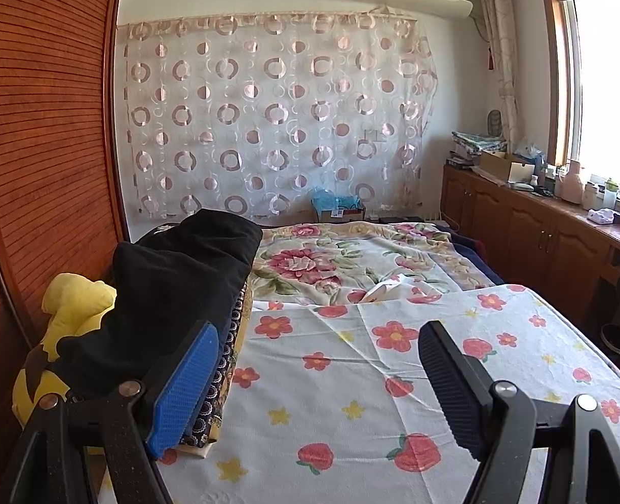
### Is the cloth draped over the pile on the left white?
No, it's black.

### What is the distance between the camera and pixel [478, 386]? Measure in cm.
7.3

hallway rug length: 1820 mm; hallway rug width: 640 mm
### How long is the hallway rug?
1820 mm

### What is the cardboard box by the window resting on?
The cardboard box is on top of the wooden cabinet.

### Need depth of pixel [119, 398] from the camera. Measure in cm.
6.7

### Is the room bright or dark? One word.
Bright

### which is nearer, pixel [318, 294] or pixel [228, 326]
pixel [228, 326]

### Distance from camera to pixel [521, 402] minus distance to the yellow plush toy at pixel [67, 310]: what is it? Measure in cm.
-36.7

